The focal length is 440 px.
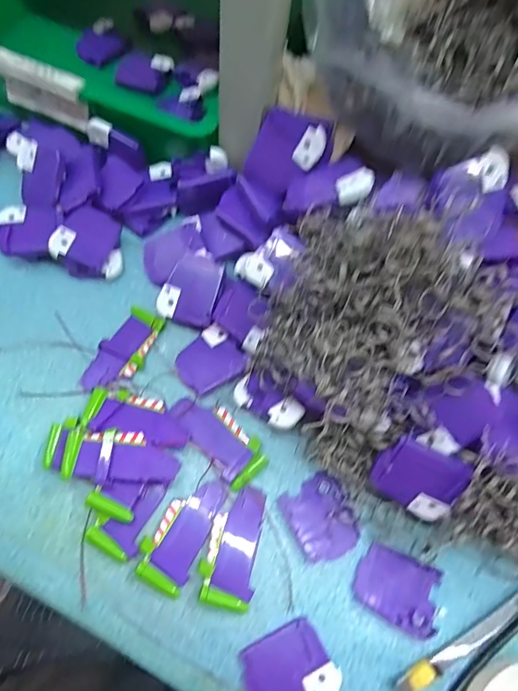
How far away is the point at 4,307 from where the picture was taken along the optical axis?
15.61 inches

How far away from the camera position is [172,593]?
1.023 feet

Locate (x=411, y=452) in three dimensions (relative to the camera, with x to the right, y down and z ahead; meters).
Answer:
(0.106, 0.078, 0.320)

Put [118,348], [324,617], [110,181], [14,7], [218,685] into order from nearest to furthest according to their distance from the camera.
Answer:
[218,685] → [324,617] → [118,348] → [110,181] → [14,7]

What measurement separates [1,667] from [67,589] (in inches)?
6.66

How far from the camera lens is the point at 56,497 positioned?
33.0 centimetres

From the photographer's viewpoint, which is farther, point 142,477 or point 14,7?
point 14,7

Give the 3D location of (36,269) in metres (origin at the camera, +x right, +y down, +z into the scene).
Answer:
(-0.223, -0.074, 0.416)

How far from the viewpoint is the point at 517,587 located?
341mm

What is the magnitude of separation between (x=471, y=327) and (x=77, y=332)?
32.0 centimetres

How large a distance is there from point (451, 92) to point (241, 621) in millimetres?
398

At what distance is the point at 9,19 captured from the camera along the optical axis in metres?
0.519

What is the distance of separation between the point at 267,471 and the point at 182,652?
0.485 feet

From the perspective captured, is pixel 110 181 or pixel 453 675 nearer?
pixel 453 675

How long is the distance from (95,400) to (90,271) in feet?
0.405

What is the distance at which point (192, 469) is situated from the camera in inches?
13.91

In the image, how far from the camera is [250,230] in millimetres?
410

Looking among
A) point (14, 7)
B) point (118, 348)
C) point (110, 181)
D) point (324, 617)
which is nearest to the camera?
point (324, 617)

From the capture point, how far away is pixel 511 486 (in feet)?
1.004

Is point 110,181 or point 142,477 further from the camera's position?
point 110,181

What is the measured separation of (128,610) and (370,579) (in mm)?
185

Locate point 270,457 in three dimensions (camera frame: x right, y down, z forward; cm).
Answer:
(0.7, 9.6, 36.4)

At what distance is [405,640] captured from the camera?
317 mm
